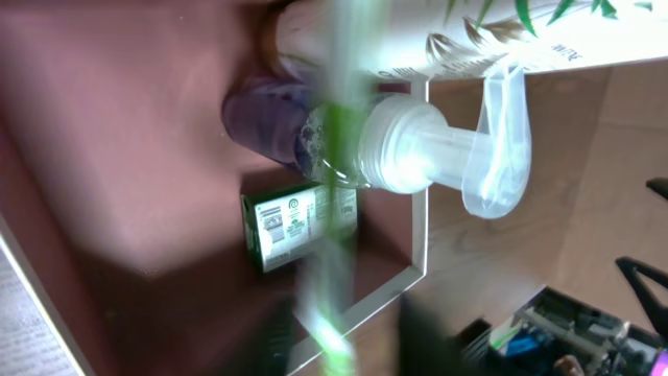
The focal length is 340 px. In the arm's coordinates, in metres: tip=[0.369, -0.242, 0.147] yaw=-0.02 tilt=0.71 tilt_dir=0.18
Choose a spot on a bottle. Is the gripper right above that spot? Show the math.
Bottle: pixel (409, 151)
Where the gripper would land: (174, 179)
Gap right in the image ≈ 0.059 m
Gap up in the image ≈ 0.032 m
Image right, in the arm's axes = (cos(yaw), sin(yaw)) = (cos(-0.02), sin(-0.02)) = (1.000, -0.020)
Image up, in the arm's axes = (-sin(yaw), cos(yaw)) = (0.020, 1.000)
Move = gap right × image right + gap up × image up = 0.059 × (1.000, -0.020) + 0.032 × (0.020, 1.000) = (0.060, 0.031) m
Target = tip + move = (0.369, -0.242) + (0.060, 0.031) = (0.429, -0.211) m
Distance to move = √(0.060² + 0.031²) = 0.068 m
Lined up (within 0.02 m)? 0.068 ≥ 0.02, so no
